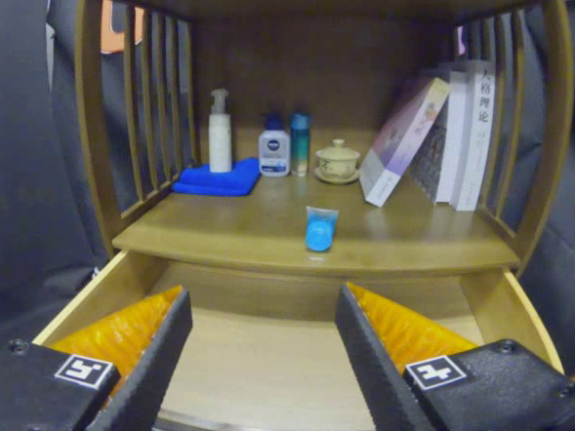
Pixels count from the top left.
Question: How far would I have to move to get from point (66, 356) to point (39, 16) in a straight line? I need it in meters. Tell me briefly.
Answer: As the crow flies, point (66, 356) to point (39, 16) is 1.290 m.

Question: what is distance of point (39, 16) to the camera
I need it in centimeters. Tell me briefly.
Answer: The distance from the camera to point (39, 16) is 61.0 cm.

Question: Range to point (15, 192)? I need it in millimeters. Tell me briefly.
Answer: The camera is separated from point (15, 192) by 788 mm.

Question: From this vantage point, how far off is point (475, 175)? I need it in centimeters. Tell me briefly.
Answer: Point (475, 175) is at a depth of 42.8 cm.

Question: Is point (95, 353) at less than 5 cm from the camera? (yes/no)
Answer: No

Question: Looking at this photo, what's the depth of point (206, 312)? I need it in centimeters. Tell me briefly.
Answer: The depth of point (206, 312) is 40.9 cm.

